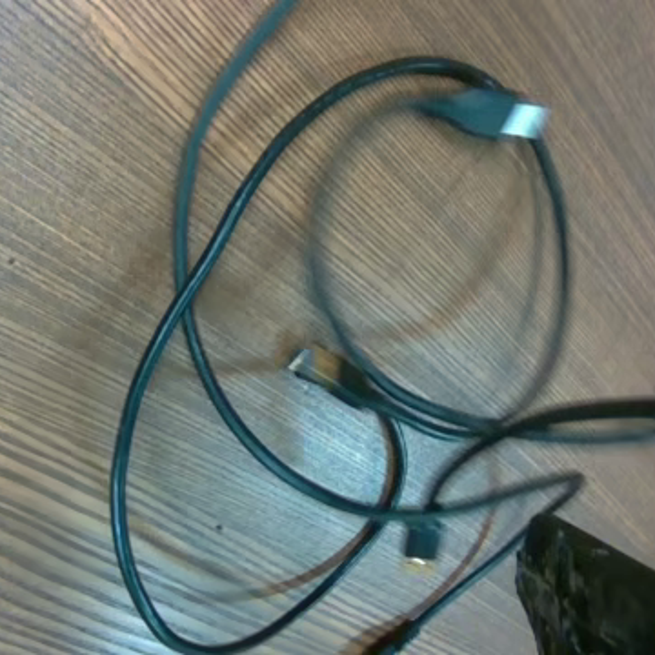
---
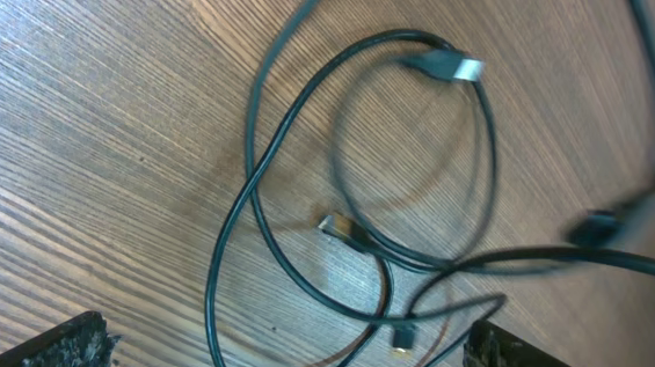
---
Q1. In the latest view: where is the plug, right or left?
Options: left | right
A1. right

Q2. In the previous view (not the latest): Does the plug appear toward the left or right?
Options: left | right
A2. right

